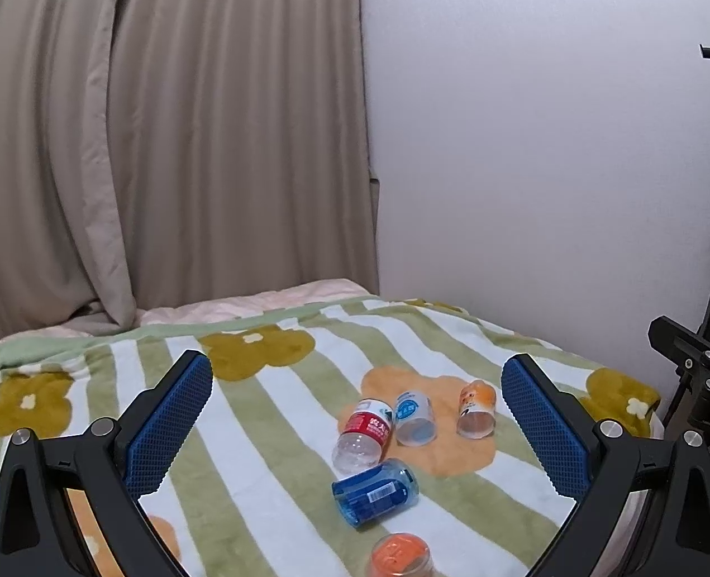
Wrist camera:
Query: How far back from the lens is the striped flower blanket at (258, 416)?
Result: ~54.4 cm.
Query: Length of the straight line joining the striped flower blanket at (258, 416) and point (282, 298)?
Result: ~61.6 cm.
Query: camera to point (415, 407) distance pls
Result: ~48.8 cm.
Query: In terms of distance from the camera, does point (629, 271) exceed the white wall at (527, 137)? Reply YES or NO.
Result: NO.
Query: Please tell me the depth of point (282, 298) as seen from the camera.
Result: ~112.7 cm.
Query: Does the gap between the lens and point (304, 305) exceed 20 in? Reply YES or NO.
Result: YES.
